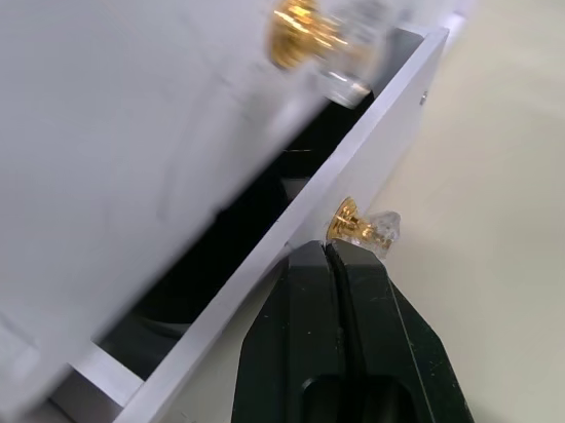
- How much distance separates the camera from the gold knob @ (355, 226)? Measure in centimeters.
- approx. 10.9 cm
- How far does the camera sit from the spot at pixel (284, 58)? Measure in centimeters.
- approx. 8.4 cm
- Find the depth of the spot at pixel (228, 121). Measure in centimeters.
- approx. 8.3 cm
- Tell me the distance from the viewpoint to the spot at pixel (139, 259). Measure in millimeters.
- approx. 78 mm
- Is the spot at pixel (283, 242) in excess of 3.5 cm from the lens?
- yes
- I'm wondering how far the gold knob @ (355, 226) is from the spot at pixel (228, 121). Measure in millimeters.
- approx. 46 mm
